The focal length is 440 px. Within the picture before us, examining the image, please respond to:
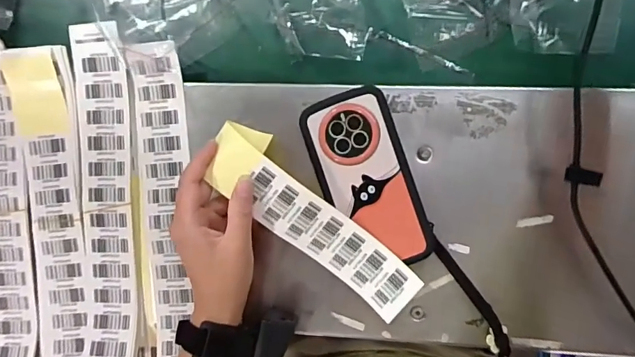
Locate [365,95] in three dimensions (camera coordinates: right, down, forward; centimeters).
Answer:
(4.4, -7.5, 40.0)

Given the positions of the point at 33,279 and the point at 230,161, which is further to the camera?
the point at 33,279

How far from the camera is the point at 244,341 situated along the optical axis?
15.52 inches

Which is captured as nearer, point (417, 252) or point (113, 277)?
point (417, 252)

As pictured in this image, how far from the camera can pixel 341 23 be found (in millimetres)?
428

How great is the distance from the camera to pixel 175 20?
0.453 metres

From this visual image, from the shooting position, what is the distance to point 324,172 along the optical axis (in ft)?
1.349

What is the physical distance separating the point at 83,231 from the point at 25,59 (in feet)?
0.582

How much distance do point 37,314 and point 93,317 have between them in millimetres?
65

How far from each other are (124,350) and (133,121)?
226 millimetres

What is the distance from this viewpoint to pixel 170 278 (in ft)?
1.457

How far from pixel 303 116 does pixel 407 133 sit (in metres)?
0.098

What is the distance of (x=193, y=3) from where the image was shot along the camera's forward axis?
1.499 feet

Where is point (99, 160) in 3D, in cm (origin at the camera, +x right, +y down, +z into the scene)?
(-21.8, -1.8, 44.0)

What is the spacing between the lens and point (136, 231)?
439 millimetres

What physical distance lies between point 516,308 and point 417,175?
283 mm

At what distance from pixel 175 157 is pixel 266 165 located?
112 millimetres

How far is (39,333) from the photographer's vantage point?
17.95 inches

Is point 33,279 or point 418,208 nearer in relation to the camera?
point 418,208

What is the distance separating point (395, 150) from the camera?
0.398 meters

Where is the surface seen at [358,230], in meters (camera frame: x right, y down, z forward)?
(0.038, 0.047, 0.403)
